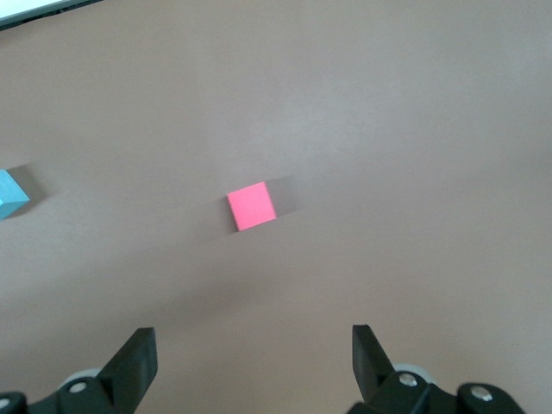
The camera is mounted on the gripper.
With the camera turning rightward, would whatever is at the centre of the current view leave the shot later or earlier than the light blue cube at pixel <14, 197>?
Later.
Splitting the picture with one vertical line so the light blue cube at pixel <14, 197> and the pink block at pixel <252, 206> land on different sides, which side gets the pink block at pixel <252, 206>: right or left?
Right.
